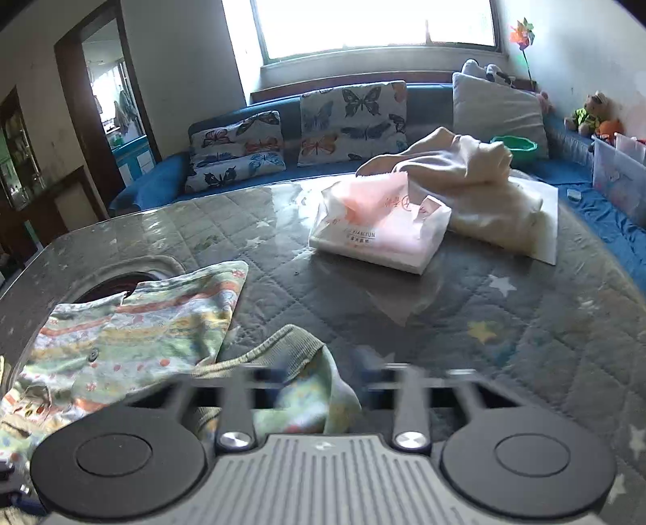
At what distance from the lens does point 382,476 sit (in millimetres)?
43

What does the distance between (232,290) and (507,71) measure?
281.9cm

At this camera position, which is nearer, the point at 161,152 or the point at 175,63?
the point at 175,63

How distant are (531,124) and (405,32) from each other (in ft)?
4.64

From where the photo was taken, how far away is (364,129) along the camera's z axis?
150.0 centimetres

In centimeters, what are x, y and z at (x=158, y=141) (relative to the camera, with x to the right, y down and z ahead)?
(-126.2, -105.1, 186.2)

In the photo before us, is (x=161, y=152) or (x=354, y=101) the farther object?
(x=161, y=152)

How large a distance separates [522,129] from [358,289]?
170.2 centimetres

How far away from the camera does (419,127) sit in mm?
1536

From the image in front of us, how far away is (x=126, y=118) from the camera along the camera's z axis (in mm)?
3053

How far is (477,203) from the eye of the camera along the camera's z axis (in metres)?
0.30

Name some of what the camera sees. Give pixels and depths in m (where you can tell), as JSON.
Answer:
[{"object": "shirt", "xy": [133, 335], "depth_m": 0.258}, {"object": "clear storage box", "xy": [618, 170]}, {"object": "cuff", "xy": [299, 347], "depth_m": 0.194}]

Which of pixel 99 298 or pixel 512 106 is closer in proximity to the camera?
pixel 99 298

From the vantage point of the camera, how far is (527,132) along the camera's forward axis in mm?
1245

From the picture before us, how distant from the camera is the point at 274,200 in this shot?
441 millimetres

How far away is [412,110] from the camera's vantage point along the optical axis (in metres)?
1.50

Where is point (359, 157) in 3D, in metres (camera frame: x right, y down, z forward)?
(0.196, -0.658, 1.525)

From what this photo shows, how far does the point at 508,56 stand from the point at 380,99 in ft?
5.04
